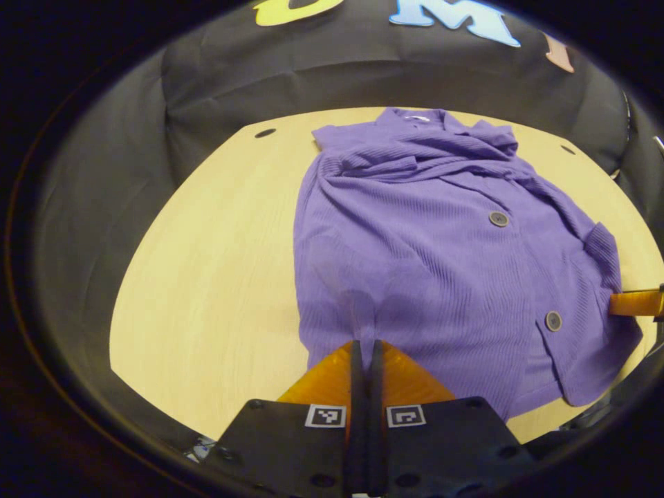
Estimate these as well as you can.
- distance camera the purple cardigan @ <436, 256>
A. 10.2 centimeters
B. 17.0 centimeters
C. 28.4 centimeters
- B
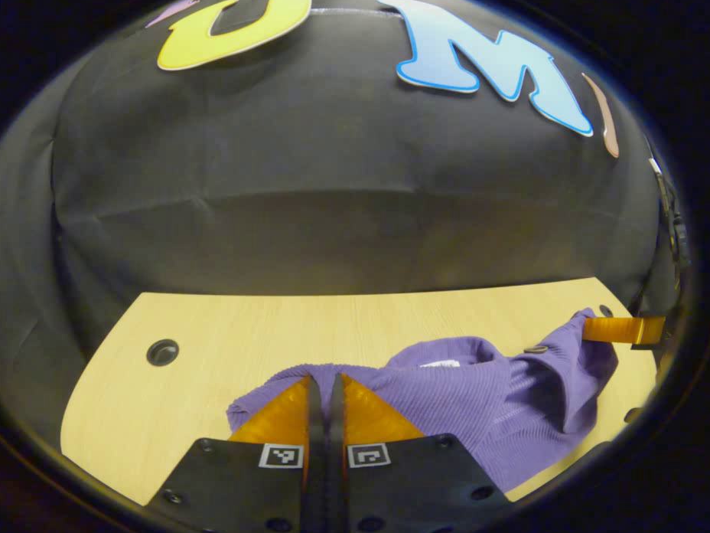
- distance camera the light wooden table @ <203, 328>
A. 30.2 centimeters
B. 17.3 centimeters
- A
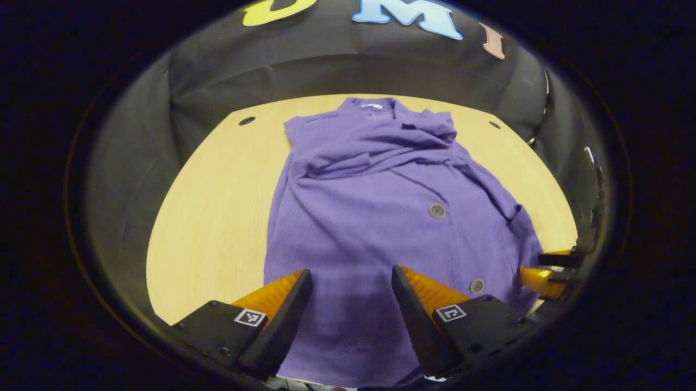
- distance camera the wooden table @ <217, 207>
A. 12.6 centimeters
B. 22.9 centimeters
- B
